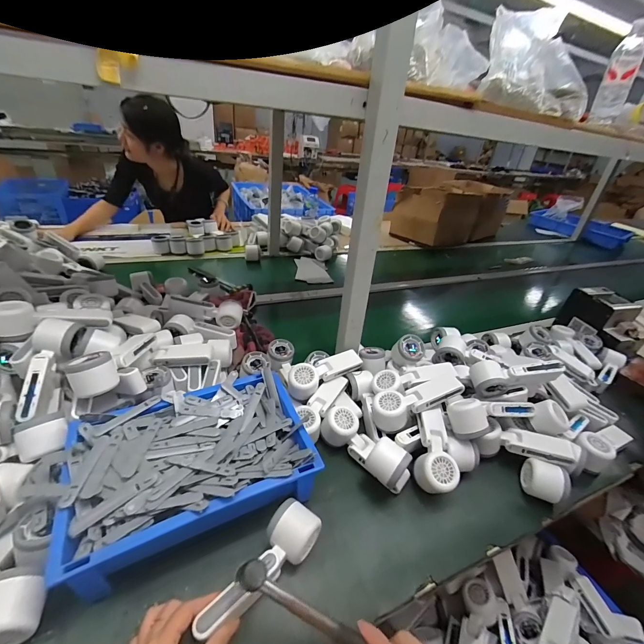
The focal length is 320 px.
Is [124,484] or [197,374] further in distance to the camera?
[197,374]

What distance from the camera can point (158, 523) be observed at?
385mm

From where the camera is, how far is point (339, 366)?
64.7cm

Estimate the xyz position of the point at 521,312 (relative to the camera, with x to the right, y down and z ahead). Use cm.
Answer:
(137.5, -6.9, 216.6)

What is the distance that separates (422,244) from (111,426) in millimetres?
1444

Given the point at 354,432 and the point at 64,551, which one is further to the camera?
the point at 354,432

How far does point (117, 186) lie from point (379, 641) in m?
1.640

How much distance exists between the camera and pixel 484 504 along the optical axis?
0.515m

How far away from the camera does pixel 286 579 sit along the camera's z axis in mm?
418

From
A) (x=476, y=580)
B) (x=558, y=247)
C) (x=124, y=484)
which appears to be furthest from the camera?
(x=558, y=247)

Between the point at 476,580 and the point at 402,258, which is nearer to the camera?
the point at 476,580

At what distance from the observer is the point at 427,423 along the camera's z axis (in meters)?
0.548

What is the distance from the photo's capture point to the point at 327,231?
53.54 inches

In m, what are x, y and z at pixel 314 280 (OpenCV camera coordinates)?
(-0.024, -0.148, 1.139)

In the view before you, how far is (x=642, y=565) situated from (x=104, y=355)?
119.2 cm

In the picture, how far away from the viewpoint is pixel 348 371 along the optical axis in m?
0.654

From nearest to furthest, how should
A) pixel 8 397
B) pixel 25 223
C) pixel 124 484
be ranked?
pixel 124 484, pixel 8 397, pixel 25 223

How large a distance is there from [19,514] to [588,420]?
95.2cm

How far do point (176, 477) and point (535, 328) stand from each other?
0.829 m

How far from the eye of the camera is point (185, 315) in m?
0.763

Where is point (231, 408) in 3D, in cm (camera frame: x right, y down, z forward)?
(-14.4, 13.8, 52.8)

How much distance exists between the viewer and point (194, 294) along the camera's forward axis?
90.4 centimetres

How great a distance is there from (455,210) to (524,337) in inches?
38.08
